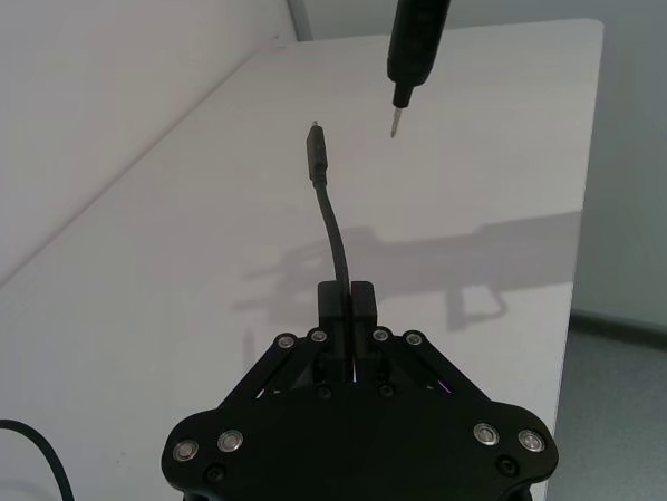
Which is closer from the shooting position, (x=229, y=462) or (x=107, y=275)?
(x=229, y=462)

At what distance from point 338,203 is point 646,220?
2.592 ft

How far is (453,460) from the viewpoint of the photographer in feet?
0.32

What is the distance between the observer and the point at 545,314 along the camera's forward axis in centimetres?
31.2

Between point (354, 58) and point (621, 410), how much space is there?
0.97 meters

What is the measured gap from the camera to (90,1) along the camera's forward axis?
0.52 m

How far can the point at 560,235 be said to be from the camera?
361 mm

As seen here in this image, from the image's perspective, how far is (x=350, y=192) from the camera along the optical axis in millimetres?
470

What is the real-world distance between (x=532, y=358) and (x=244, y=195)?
0.35m

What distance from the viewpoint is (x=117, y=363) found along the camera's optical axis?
1.148 ft

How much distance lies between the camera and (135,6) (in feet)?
1.90

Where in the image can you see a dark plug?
[317, 150]

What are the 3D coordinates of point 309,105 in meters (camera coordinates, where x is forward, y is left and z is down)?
(0.666, 0.037, -0.221)

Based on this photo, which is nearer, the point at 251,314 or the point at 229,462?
the point at 229,462

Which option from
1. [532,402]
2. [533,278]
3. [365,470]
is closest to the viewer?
[365,470]

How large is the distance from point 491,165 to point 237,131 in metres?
0.38

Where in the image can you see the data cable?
(329,217)

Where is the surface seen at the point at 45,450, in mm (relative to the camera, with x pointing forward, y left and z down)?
(295, 196, 136)

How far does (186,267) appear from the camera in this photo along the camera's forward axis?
1.412 ft
